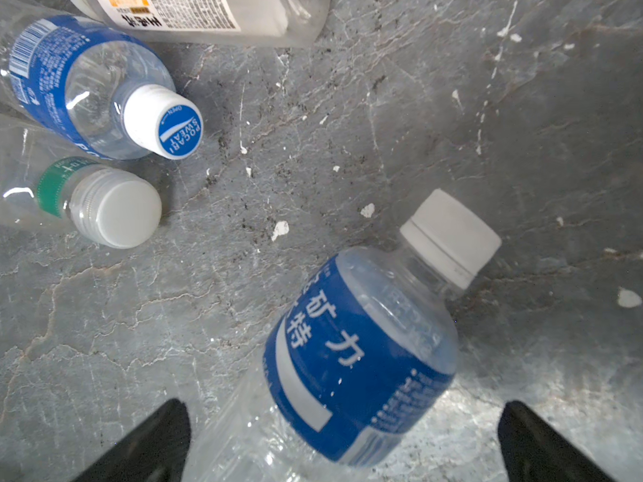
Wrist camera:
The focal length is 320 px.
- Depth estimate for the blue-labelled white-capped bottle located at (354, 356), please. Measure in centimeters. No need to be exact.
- 10 cm
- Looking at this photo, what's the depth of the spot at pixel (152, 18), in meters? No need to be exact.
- 0.16 m
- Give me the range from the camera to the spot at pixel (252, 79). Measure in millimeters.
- 189 mm
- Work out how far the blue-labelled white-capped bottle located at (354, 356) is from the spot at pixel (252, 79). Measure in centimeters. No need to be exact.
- 16 cm
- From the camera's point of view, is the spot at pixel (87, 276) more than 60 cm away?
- no
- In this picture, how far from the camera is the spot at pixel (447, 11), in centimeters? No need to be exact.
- 14 cm
